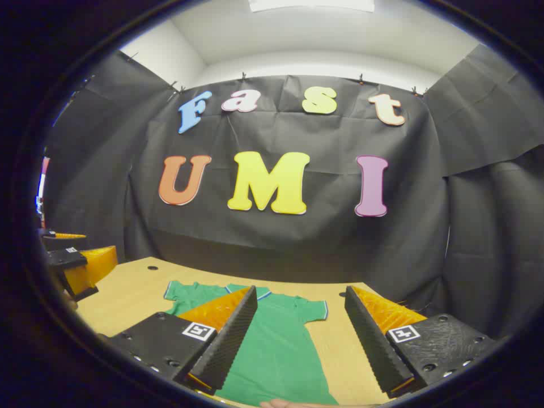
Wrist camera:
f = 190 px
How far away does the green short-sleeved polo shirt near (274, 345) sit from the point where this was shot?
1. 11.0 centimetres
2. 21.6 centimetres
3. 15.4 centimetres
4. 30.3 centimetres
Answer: 4
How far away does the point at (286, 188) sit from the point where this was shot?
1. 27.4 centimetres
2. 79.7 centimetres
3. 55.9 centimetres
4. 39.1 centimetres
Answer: 2
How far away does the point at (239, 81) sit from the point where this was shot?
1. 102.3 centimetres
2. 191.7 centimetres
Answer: 1
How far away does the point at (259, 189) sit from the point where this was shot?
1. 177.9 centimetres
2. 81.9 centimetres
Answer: 2
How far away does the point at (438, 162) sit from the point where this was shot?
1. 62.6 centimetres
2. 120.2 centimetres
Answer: 1
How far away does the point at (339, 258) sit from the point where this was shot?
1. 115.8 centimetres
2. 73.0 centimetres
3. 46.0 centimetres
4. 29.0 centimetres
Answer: 2
